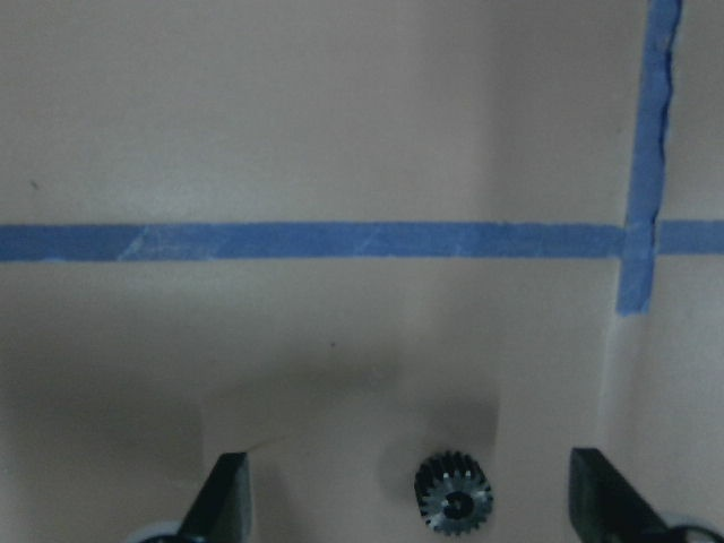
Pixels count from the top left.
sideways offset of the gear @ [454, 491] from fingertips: 0.5 in right.
